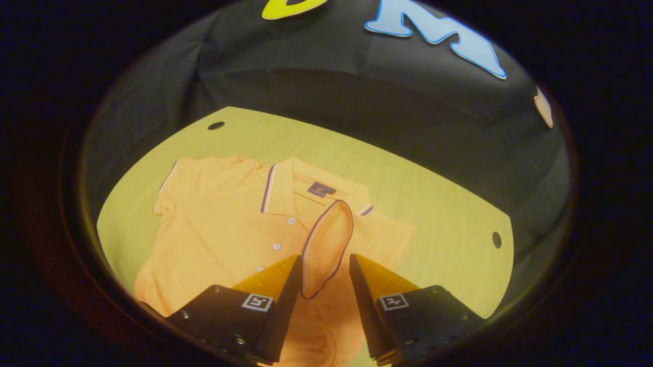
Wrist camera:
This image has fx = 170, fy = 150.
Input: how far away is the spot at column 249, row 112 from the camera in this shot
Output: 18.5 in
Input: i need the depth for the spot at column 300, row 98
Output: 15.1 in
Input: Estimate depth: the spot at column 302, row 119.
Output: 17.3 in
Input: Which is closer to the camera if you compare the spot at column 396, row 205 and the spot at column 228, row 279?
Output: the spot at column 228, row 279
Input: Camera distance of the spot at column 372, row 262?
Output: 5.1 in
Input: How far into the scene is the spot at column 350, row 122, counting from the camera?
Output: 15.2 in
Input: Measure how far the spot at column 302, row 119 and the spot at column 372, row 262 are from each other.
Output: 17.6 in
